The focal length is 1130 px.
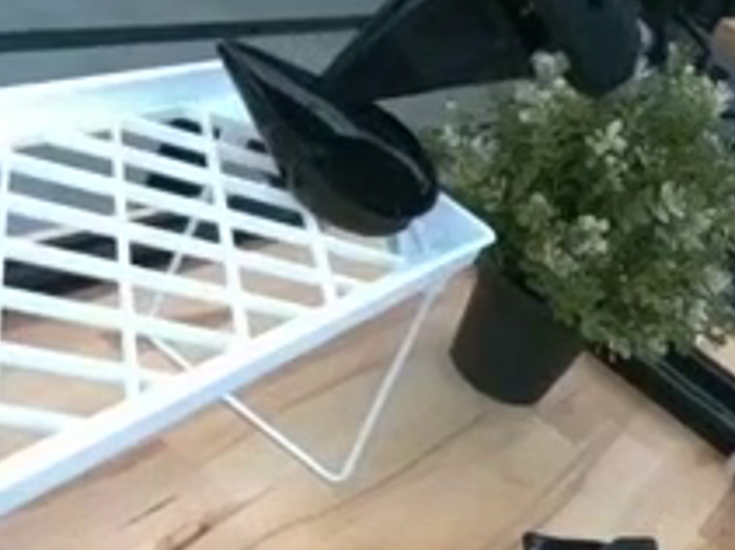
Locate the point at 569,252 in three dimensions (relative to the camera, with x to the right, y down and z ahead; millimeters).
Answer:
(107, -13, 599)

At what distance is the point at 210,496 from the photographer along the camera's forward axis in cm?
53.9

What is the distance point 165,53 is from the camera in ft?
10.020

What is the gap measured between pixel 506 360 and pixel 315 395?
0.119 meters

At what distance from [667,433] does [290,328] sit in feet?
1.372

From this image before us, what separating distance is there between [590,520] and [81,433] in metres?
0.378

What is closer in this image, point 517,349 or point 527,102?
point 527,102

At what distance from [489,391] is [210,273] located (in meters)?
0.307

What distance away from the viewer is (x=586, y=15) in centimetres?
43.5

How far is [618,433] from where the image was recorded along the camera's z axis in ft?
2.341

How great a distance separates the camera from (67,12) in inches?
115.95

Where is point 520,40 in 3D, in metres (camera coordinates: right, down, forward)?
(0.061, -0.091, 0.449)

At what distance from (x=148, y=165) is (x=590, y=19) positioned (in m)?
0.174

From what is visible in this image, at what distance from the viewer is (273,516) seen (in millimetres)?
543

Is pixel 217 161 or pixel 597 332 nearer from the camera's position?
pixel 217 161

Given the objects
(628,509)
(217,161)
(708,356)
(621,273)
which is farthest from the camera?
(708,356)

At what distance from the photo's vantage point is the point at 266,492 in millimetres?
554

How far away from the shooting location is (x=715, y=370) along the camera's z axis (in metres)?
0.794

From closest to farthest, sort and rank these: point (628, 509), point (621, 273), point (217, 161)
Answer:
point (217, 161), point (621, 273), point (628, 509)

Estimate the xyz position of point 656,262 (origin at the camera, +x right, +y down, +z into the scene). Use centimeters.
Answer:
(15.4, -0.8, 59.5)

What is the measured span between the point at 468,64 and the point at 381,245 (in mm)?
80

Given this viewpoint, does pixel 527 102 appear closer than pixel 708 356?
Yes

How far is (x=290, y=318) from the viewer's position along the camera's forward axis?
0.409 meters
